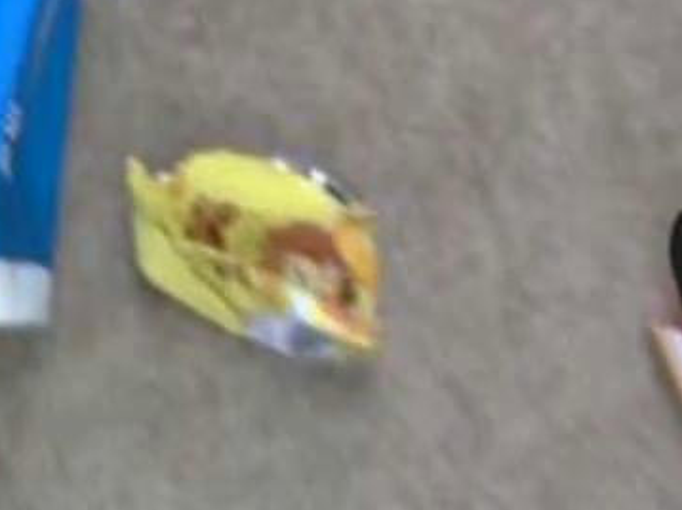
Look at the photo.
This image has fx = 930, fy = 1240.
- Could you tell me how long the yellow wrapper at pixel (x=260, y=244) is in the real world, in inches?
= 3.6
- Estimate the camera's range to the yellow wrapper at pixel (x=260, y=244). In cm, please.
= 34.1
